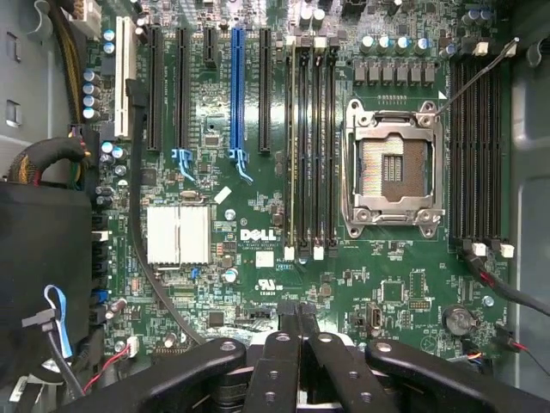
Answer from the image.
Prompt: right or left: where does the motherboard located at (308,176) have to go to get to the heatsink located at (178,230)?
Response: left

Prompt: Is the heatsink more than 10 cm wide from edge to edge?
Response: no

